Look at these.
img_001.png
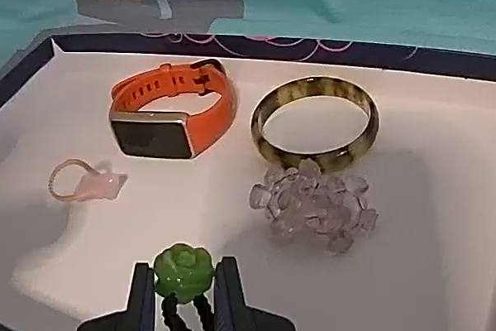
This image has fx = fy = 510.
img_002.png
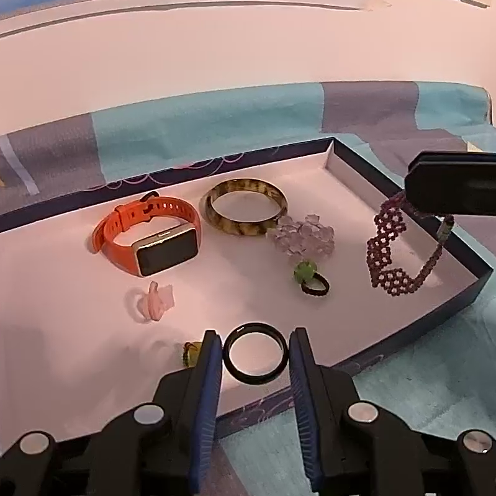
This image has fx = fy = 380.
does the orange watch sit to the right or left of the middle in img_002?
left
